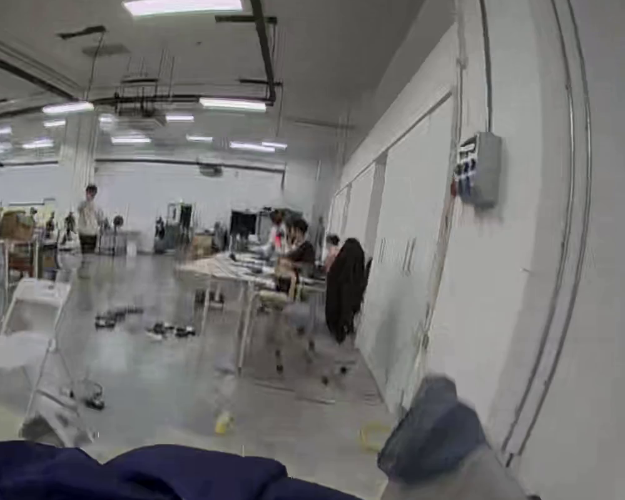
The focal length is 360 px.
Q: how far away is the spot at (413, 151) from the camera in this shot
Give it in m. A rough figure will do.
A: about 3.23 m
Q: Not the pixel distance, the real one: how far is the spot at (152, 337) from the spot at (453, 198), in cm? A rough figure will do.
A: about 276 cm
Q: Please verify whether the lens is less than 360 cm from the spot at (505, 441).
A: yes
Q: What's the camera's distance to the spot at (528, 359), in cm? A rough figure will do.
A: about 141 cm
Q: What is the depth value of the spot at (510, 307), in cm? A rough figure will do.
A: about 148 cm
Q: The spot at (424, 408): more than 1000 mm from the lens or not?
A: no
